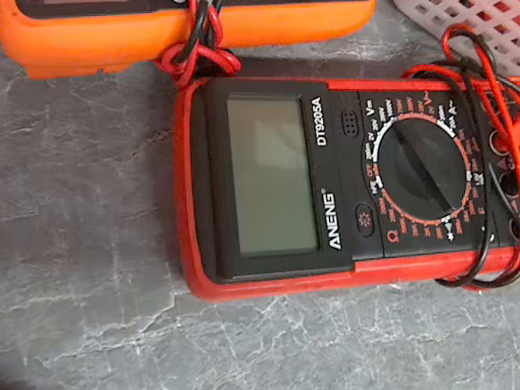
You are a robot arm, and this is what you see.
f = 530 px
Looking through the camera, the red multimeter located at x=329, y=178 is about 0.225 meters away.
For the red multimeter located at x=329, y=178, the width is 0.084 meters.
